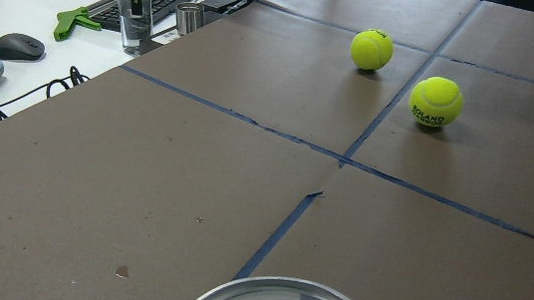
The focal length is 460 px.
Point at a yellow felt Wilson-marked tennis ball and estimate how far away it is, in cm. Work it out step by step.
Pixel: (435, 104)
Edges: (426, 80), (445, 123)
Size in pixels = sqrt((445 - 426)^2 + (123 - 80)^2) = 47 px
Real size: about 6.4 cm
Depth = focal length * real size / size in pixels = 460 * 6.4 / 47 = 62.6 cm
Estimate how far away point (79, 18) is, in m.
1.11
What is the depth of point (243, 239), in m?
0.46
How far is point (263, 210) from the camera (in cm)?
49.8
